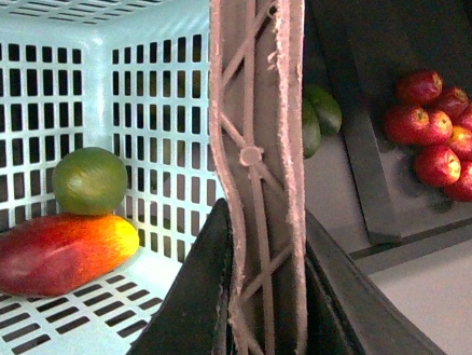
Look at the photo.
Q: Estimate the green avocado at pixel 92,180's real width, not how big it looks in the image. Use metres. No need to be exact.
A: about 0.06 metres
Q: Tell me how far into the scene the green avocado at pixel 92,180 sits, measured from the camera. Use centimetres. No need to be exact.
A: about 33 centimetres
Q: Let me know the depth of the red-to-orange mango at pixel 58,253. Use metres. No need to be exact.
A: about 0.31 metres
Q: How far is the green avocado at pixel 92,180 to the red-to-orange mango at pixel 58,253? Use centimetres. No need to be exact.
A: about 6 centimetres
